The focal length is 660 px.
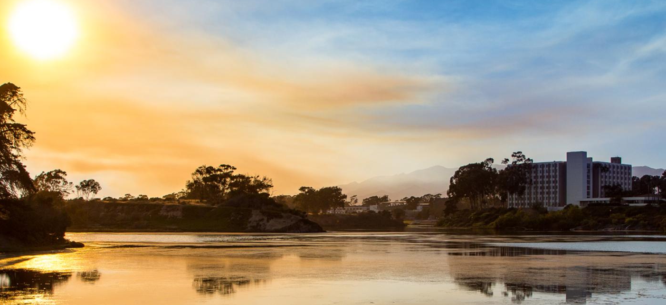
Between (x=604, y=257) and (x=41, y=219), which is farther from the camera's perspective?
(x=41, y=219)

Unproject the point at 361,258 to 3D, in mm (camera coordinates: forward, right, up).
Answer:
(41460, 1814, -6708)

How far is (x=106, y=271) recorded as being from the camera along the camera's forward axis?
3180 cm

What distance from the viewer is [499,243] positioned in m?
64.1

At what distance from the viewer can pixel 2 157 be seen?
54.8 m

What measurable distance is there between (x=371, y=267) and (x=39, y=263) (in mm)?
19099

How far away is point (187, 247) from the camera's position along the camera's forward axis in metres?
59.3

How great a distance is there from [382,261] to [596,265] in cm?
1199

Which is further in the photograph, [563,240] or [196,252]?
[563,240]

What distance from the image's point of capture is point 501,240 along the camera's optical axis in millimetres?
74421

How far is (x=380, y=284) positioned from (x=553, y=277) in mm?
7904

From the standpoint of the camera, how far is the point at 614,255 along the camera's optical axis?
4302 centimetres

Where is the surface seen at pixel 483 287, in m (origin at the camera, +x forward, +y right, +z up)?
(23.68, 5.51, -4.95)

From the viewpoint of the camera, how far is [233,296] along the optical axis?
2159cm

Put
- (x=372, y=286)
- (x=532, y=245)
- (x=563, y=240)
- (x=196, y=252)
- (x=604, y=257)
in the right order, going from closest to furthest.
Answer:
(x=372, y=286) < (x=604, y=257) < (x=196, y=252) < (x=532, y=245) < (x=563, y=240)

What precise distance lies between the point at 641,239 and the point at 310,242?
40.1 metres

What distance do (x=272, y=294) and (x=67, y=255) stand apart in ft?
95.0

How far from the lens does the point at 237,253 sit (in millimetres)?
48615

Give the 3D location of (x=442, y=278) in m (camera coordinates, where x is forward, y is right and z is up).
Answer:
(27.49, 4.65, -5.33)

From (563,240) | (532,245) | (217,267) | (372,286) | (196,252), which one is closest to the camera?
(372,286)

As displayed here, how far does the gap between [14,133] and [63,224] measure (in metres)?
9.09

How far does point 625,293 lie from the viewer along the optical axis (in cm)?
2177

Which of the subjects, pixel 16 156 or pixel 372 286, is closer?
pixel 372 286
